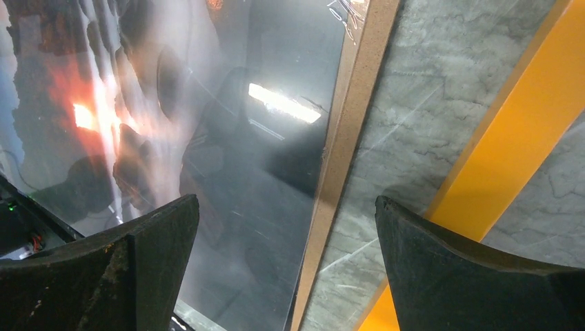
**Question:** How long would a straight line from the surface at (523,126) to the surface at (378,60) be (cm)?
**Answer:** Around 6.0 centimetres.

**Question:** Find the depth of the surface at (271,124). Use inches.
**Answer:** The camera is 6.4 inches from the surface at (271,124).

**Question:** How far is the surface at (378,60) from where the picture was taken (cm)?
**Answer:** It's 12.6 centimetres away.

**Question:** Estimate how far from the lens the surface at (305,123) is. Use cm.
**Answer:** The depth is 15.2 centimetres.

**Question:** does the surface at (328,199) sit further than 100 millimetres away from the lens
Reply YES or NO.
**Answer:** YES

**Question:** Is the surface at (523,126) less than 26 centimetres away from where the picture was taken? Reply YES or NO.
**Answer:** YES

